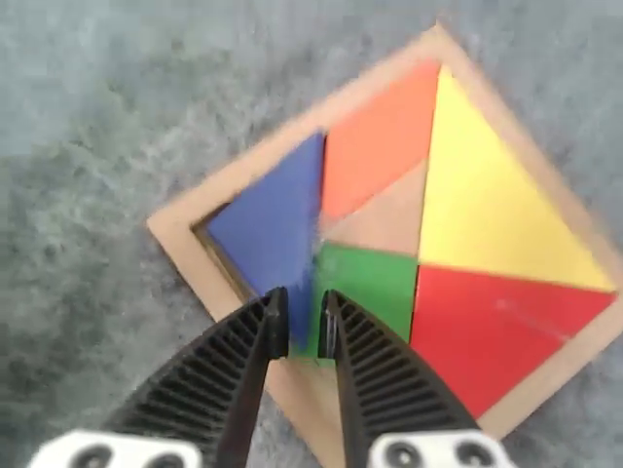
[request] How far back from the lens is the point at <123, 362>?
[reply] 13.9 centimeters
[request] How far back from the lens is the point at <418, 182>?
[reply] 14.8 centimeters
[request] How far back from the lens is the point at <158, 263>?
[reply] 14.5 centimeters
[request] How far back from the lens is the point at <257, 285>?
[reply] 14.2 centimeters
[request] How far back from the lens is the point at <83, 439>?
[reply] 7.5 centimeters
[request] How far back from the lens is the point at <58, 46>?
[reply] 15.4 centimeters
